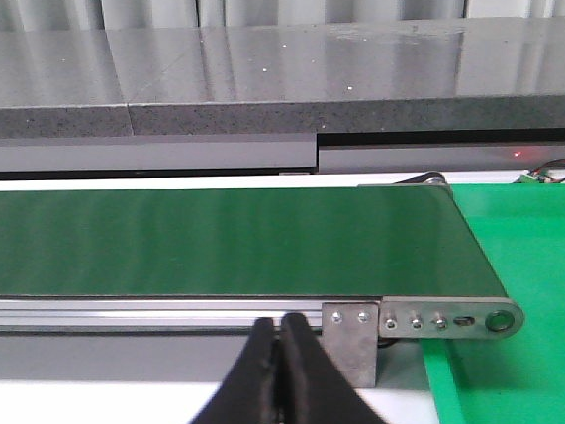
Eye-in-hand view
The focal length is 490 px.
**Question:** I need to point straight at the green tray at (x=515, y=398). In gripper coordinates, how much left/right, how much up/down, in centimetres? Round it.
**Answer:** 14 centimetres right; 14 centimetres down

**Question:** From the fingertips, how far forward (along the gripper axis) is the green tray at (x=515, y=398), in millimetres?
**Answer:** 147 millimetres

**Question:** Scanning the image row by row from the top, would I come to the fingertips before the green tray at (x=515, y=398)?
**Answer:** yes

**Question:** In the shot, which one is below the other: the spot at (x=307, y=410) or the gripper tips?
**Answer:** the spot at (x=307, y=410)

